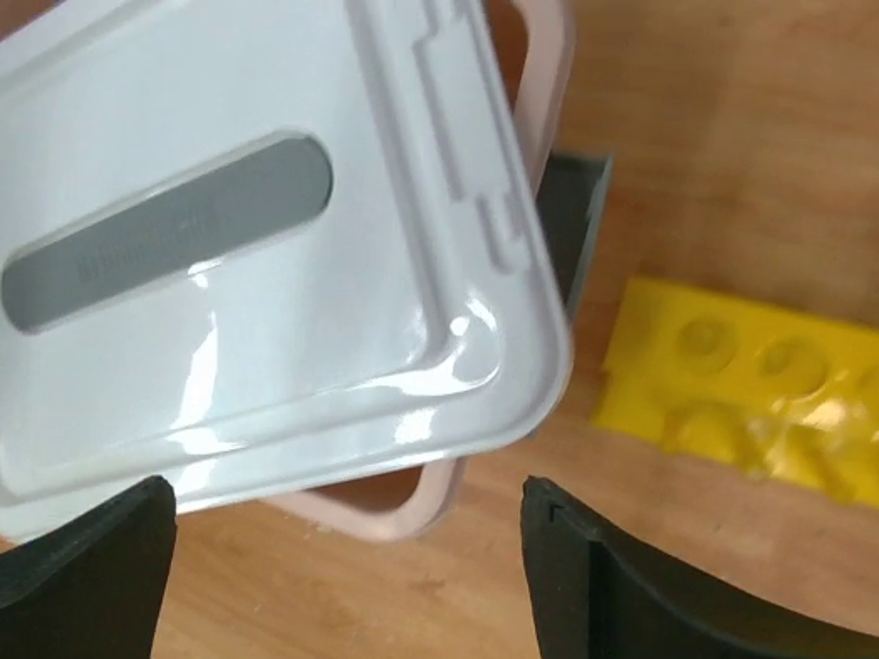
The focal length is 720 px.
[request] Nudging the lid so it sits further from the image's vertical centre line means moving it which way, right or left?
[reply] left
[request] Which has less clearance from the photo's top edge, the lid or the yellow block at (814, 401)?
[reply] the lid
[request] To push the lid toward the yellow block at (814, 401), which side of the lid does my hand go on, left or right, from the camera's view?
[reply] left
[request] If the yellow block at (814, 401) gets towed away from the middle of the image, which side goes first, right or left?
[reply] right
